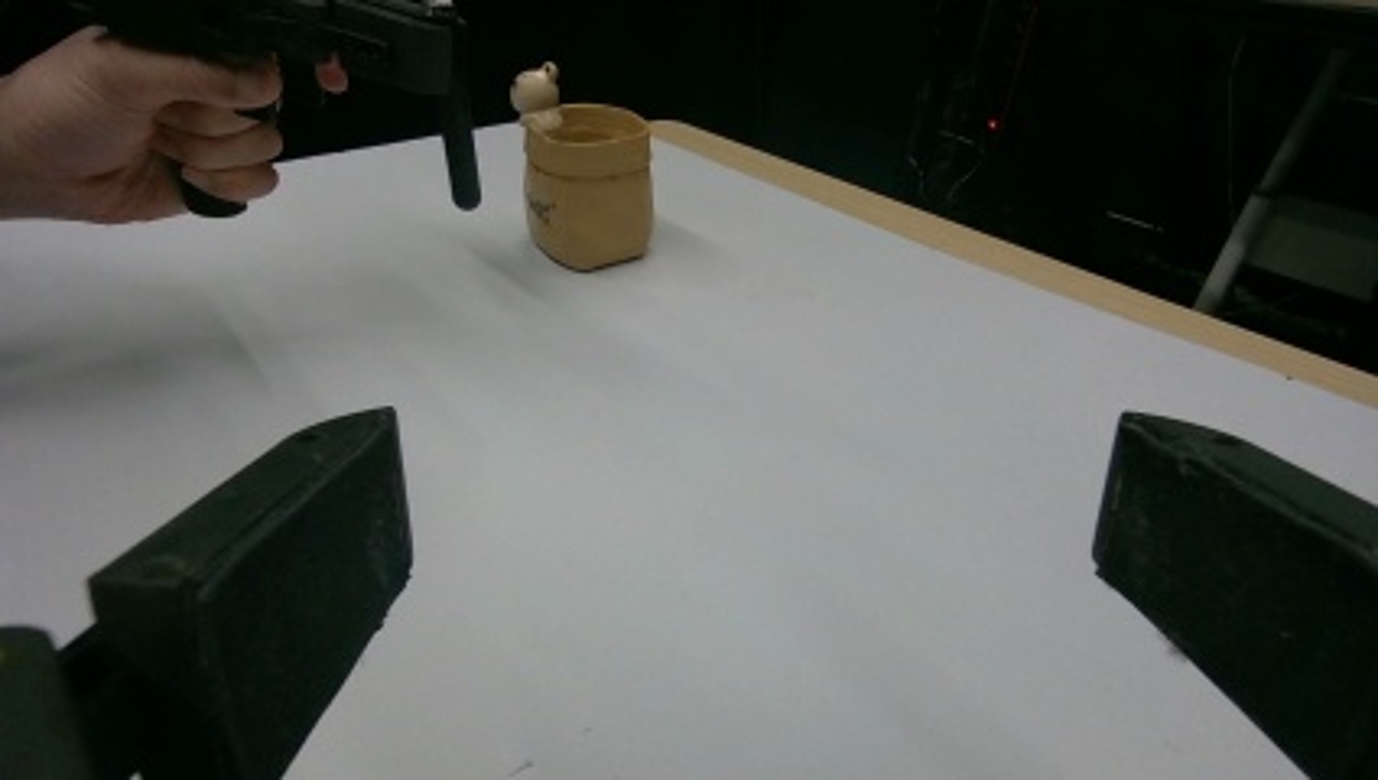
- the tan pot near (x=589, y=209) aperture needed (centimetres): 7.3
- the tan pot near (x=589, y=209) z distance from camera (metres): 0.397
